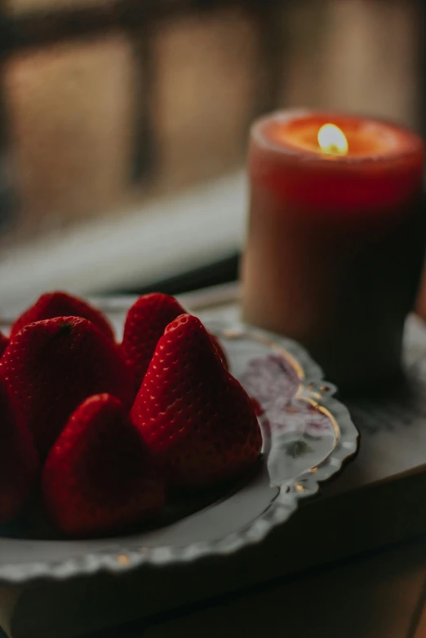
In the real world, the longest dimension of the red strawberry near (195,411) is about 4.5 centimetres.
Of the red strawberry near (195,411) and the candle near (335,238), the lower depth value goes to the red strawberry.
Measured across, the candle near (335,238) comes to 6.0 centimetres.
The maximum extent of the candle near (335,238) is roughly 9.5 centimetres.
Side to side, the width of the red strawberry near (195,411) is about 3.1 centimetres.
